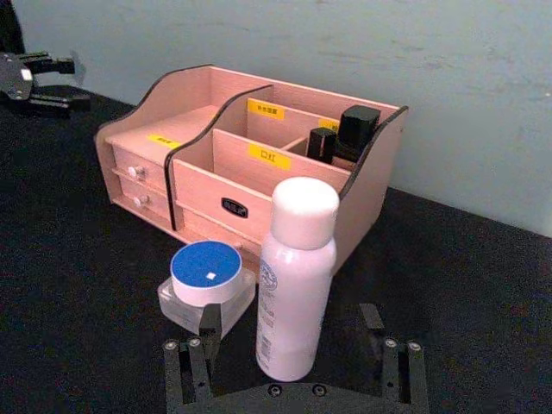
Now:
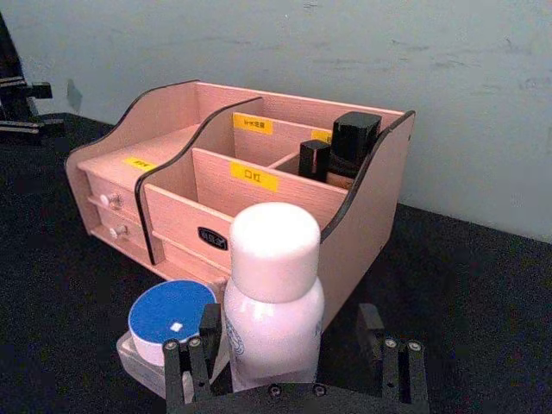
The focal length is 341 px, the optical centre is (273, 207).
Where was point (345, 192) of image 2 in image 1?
[348, 173]
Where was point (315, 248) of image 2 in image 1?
[334, 212]
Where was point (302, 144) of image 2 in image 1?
[312, 131]
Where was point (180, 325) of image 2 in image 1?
[214, 274]
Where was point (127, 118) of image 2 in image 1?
[149, 98]
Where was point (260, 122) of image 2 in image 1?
[273, 108]
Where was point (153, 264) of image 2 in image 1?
[175, 230]
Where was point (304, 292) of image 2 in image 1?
[324, 244]
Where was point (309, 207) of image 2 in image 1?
hidden
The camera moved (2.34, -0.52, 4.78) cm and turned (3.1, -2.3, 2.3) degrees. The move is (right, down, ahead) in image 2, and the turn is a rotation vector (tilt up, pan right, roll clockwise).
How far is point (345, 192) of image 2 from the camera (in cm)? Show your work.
Same point in image 1: (348, 173)
Lens distortion: small
With the camera's turn undone = (348, 173) rotated by (-3.1, 2.3, -2.3) degrees = (361, 188)
Disparity in x = 361 - 345 = 16 px
Pixels from centre = 361 - 273 = 88 px
Depth = (focal length * move right - pixels from centre * move ahead) / disparity = (341 * 2.34 - 88 * 4.78) / 16 = (797.94 - 420.64) / 16 = 377.3 / 16 = 23.6 cm
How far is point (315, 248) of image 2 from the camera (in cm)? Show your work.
Same point in image 1: (334, 212)
Lens distortion: small
With the camera's turn undone = (334, 212) rotated by (-3.1, 2.3, -2.3) degrees = (349, 228)
Disparity in x = 349 - 315 = 34 px
Pixels from centre = 349 - 273 = 76 px
Depth = (focal length * move right - pixels from centre * move ahead) / disparity = (341 * 2.34 - 76 * 4.78) / 34 = (797.94 - 363.28) / 34 = 434.66 / 34 = 12.8 cm
